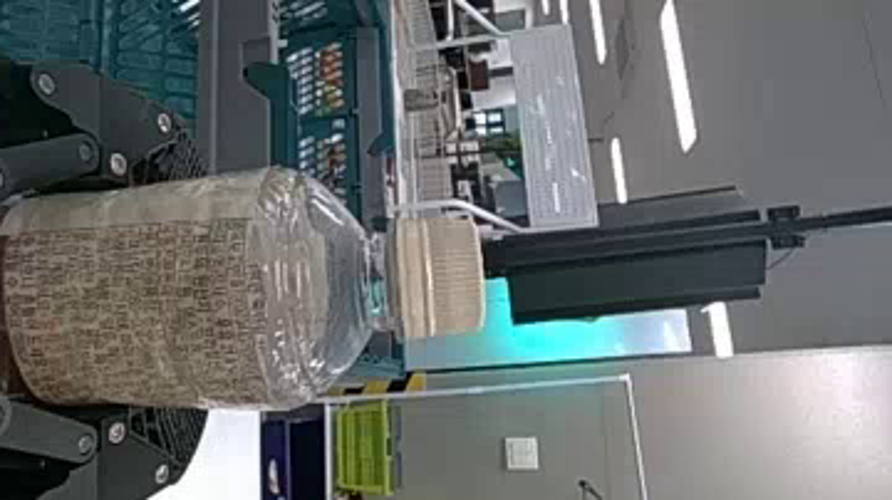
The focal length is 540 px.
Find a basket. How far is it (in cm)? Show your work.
Position in the image: (367, 426)
Opposite edges: (367, 404), (367, 493)
Apparent size = 493 − 404 = 89 px
True size ≈ 31.7 cm
Distance = focal length × true size / apparent size = 540 × 31.7 / 89 = 192.3 cm
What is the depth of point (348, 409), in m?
2.024
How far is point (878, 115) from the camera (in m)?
2.307
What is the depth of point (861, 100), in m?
2.413
